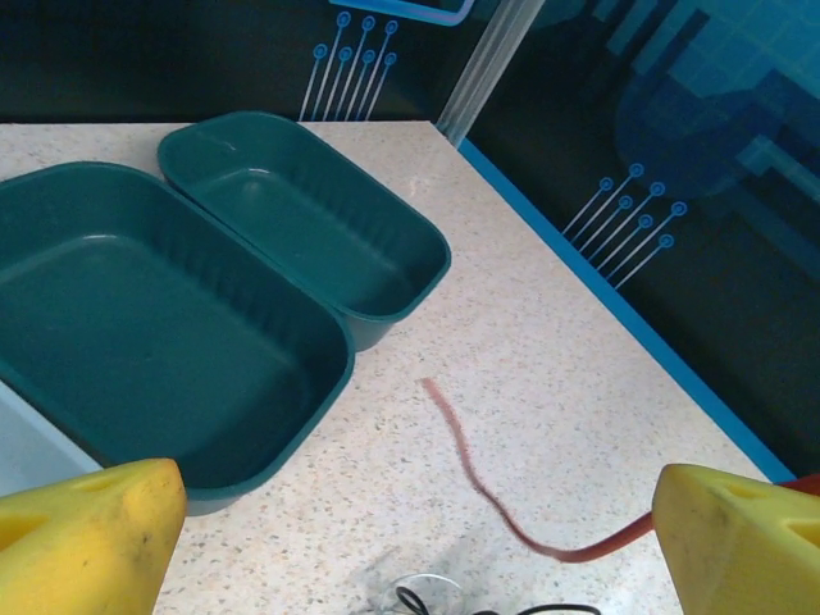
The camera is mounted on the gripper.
[request] Give the distance from the end effector fingertips to the teal tray at (155, 338).
[reply] 31.5 cm
